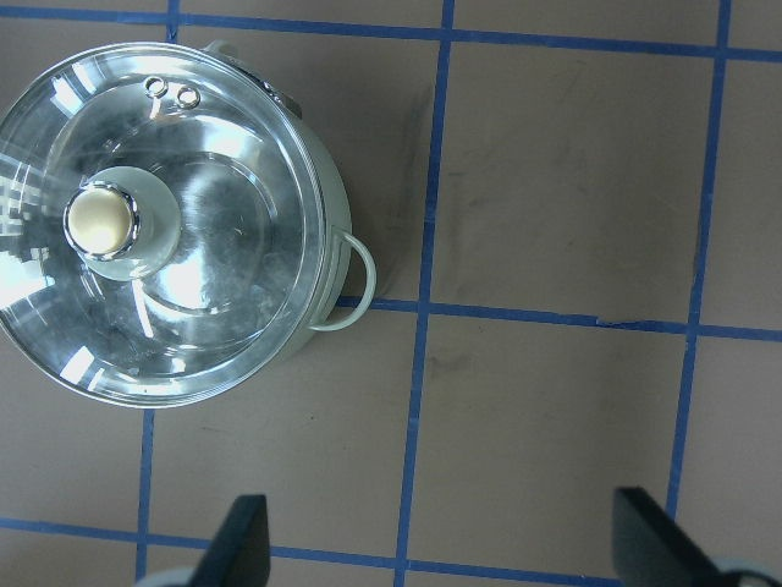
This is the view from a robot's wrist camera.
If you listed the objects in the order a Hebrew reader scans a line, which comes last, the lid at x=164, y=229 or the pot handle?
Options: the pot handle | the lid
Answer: the lid
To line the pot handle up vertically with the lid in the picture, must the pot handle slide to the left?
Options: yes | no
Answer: yes
